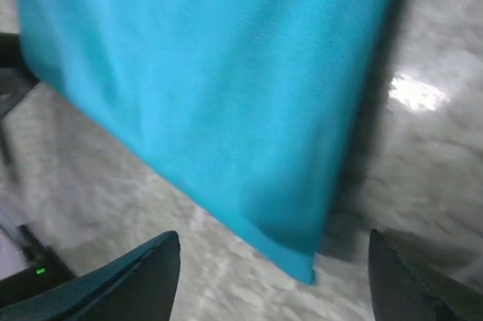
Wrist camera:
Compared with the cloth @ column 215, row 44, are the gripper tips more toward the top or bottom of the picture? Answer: bottom
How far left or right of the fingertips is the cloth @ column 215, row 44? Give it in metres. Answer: left: 0.020
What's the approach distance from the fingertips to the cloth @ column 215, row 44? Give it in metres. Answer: 0.052
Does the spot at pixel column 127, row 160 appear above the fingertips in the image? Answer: yes
